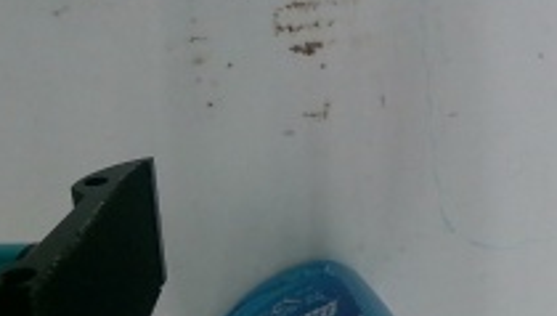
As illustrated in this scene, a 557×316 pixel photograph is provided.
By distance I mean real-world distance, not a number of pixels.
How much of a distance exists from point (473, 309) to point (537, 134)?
0.337ft

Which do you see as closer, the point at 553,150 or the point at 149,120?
the point at 149,120

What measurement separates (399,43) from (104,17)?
0.148 m

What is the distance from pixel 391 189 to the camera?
0.302 metres

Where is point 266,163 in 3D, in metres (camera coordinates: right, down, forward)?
(-0.005, 0.003, 0.295)

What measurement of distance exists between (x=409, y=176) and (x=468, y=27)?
8.6 cm

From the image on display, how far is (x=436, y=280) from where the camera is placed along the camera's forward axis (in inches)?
12.06

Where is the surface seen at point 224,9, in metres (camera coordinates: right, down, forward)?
(-0.026, -0.074, 0.290)

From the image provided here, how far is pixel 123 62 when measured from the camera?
286mm

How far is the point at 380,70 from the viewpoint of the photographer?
298 mm

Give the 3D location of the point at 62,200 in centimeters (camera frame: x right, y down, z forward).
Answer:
(-10.3, 2.0, 28.6)

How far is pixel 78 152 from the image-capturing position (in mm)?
286

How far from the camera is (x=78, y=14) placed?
283mm

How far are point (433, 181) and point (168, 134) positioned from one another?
140 mm

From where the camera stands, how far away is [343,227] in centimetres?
30.0

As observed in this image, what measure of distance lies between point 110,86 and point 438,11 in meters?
0.172

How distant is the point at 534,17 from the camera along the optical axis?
0.305 metres

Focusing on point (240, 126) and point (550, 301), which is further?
point (550, 301)

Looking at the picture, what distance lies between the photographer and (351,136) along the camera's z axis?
299 millimetres

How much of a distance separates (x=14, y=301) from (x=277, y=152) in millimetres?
233
